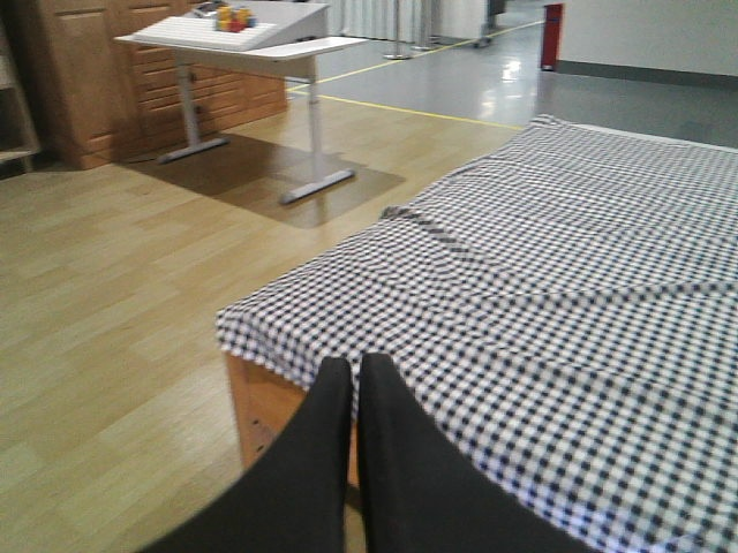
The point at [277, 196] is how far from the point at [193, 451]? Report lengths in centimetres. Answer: Roughly 159.4 cm.
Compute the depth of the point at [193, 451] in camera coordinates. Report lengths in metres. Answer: Roughly 1.334 m.
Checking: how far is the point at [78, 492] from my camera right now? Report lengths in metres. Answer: Roughly 1.241 m.
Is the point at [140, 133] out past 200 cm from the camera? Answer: Yes.
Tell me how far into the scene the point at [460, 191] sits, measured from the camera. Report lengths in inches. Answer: Roughly 55.0 in.
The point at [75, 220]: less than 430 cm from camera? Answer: Yes.
